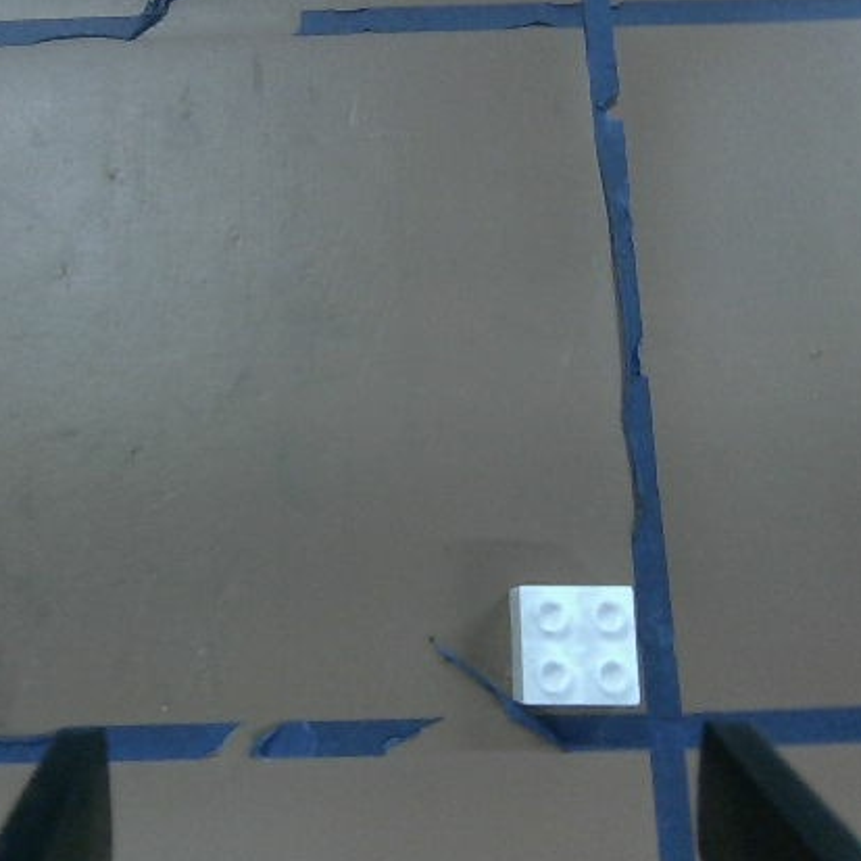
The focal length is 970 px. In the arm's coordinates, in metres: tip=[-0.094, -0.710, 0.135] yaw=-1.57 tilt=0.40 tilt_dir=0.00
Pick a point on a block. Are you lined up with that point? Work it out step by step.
Block: at (576, 638)
Spot straight below the gripper: (373, 722)
Gap right in the image ~ 0.056 m
Gap up in the image ~ 0.021 m
Image right, in the arm's axes = (cos(yaw), sin(yaw)) = (cos(-1.57), sin(-1.57)) = (0.001, -1.000)
Image up, in the arm's axes = (-sin(yaw), cos(yaw)) = (1.000, 0.001)
Move = gap right * image right + gap up * image up = 0.056 * (0.001, -1.000) + 0.021 * (1.000, 0.001) = (0.021, -0.056) m
New position = tip + move = (-0.094, -0.710) + (0.021, -0.056) = (-0.073, -0.766) m
Distance to move = sqrt(0.021**2 + (-0.056)**2) = 0.060 m
Lined up (within 0.02 m)? 0.060 >= 0.02, so no
